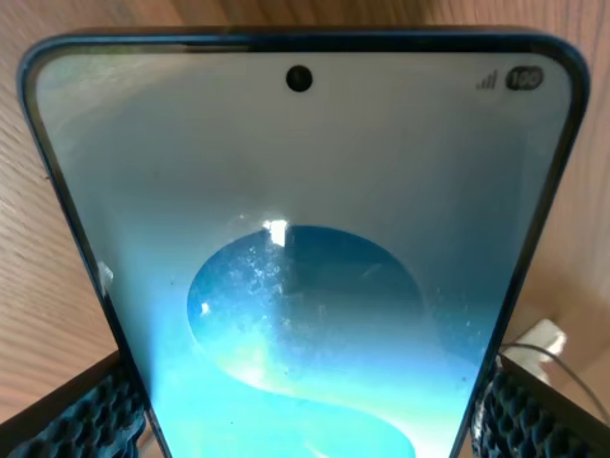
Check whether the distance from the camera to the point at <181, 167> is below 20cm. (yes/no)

Yes.

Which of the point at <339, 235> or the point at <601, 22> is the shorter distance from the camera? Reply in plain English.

Going with the point at <339, 235>.

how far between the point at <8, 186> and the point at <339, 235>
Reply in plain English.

Straight line: 15cm.

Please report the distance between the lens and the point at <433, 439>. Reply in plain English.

The camera is 9cm from the point at <433, 439>.

